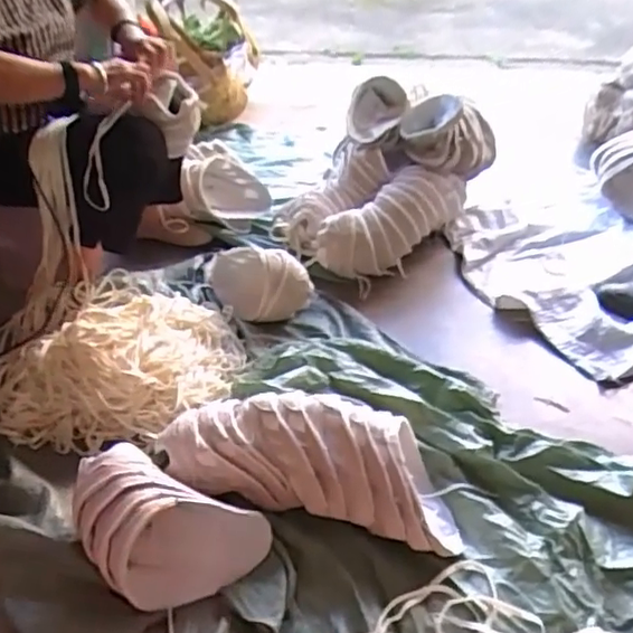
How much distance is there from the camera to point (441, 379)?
46.82 inches

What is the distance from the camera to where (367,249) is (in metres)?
1.48

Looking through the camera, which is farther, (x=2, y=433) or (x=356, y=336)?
(x=356, y=336)

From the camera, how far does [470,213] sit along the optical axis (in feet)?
5.64

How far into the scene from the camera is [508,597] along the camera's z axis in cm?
90.4

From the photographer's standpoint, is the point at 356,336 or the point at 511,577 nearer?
the point at 511,577

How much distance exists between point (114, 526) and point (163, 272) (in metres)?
0.70

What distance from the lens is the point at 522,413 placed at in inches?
48.16

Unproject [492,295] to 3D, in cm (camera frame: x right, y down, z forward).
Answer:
(41.3, -4.9, 153.9)

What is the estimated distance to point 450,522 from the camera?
1.01m

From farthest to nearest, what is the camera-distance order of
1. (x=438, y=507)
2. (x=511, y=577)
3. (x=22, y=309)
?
1. (x=22, y=309)
2. (x=438, y=507)
3. (x=511, y=577)

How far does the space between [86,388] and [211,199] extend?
708mm

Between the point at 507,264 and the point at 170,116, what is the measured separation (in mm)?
871

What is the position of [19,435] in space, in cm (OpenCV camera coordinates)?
(-49.6, 19.9, 109.6)

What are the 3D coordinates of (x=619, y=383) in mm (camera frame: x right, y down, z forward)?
(593, 130, 1286)

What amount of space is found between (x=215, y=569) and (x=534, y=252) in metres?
1.13

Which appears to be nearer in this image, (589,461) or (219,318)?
(589,461)

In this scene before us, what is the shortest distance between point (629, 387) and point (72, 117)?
114.5cm

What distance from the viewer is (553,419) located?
4.001ft

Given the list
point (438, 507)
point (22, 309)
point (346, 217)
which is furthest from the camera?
point (346, 217)

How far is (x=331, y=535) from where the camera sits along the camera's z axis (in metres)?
0.99

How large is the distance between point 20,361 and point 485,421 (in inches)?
32.74

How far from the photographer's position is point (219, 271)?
1.48m
